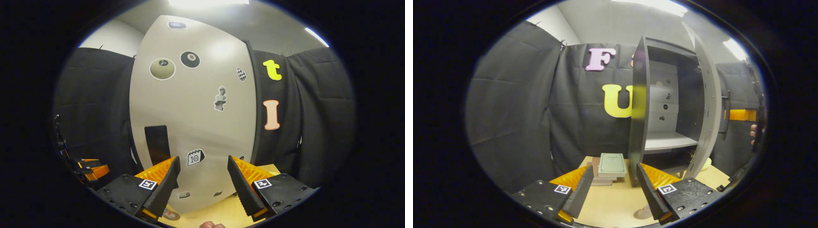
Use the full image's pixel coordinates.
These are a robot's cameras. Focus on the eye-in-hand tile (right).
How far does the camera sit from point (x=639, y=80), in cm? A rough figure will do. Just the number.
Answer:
50
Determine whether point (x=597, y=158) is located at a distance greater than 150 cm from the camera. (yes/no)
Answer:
no
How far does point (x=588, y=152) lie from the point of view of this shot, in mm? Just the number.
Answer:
888
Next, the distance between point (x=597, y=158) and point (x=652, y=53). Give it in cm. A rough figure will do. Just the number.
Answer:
94
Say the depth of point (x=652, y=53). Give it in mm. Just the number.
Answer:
485
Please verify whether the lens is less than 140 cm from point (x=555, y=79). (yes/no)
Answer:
yes
